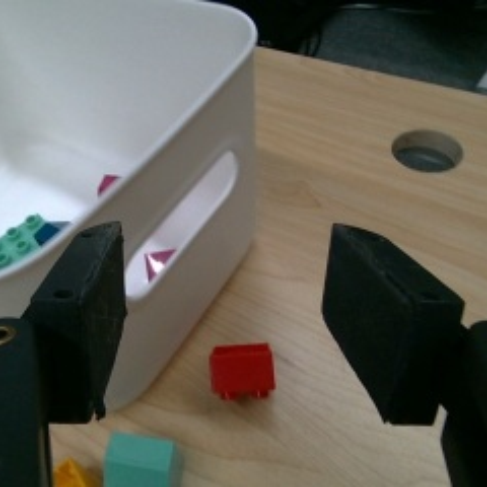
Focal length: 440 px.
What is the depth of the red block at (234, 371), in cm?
21.7
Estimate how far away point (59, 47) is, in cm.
30.6
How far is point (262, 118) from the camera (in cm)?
38.5
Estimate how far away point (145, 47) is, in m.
0.259
